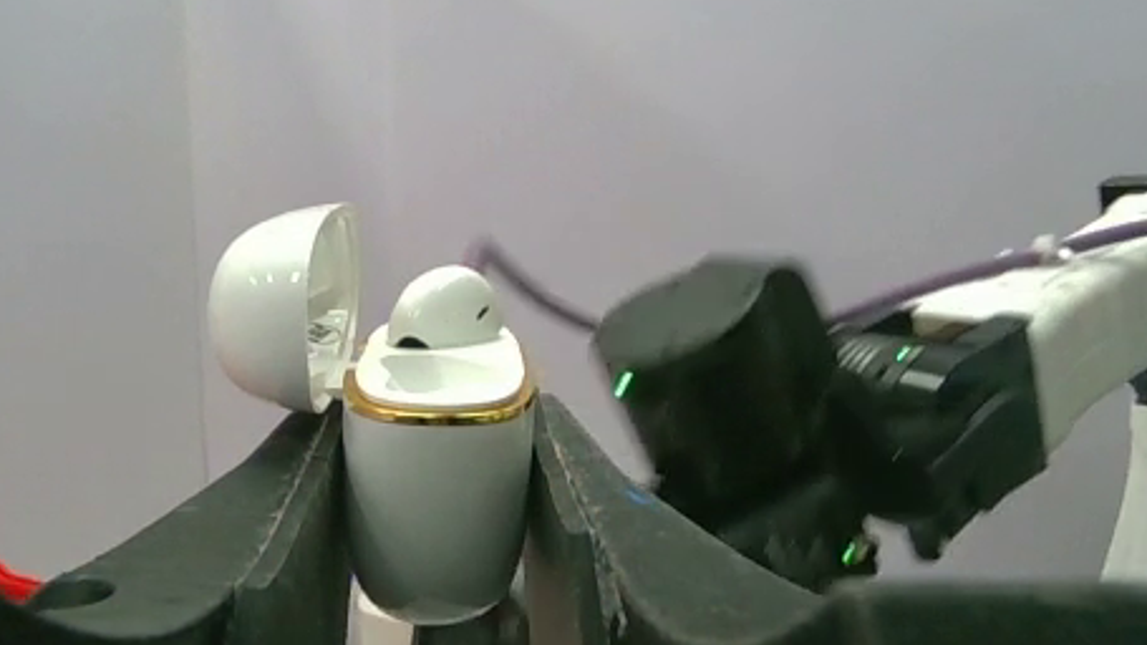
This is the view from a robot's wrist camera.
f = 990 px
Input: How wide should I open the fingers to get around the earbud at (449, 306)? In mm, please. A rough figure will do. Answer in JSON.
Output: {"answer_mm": 14}
